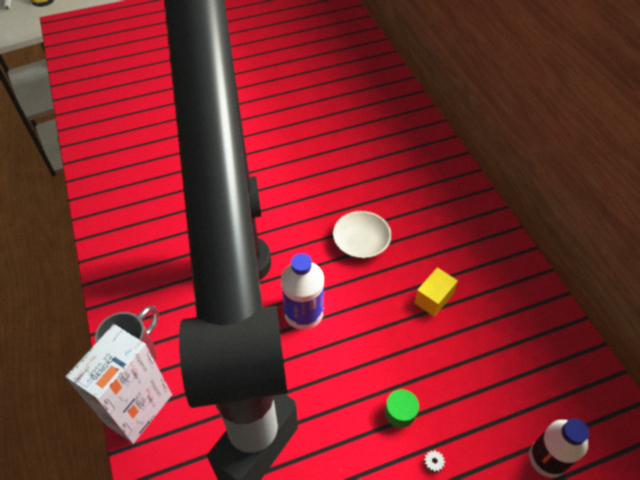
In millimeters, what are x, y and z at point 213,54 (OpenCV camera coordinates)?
(-83, -144, 465)

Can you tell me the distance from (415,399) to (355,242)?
0.311 m

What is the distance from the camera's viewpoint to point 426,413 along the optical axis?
0.885m

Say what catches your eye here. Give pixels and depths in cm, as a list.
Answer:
- box (121, 383): 75.5 cm
- cylinder (401, 408): 85.8 cm

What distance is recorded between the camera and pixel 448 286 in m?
0.967

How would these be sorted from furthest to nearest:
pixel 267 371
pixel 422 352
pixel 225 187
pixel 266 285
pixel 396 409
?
pixel 266 285 > pixel 422 352 > pixel 396 409 > pixel 225 187 > pixel 267 371

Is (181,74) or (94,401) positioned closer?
(181,74)

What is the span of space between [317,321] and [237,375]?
568mm

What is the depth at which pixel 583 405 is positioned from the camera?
892 millimetres

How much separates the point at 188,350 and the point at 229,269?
0.205 feet

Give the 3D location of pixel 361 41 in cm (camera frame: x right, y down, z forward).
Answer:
(9.9, -47.2, 142.0)

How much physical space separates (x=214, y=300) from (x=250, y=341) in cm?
4.0

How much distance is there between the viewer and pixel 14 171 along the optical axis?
209.7 cm

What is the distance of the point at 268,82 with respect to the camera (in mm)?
1332

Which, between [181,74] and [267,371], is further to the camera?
[181,74]

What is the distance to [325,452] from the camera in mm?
852

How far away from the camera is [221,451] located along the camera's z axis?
0.532 metres

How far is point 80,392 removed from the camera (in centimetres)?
76.5
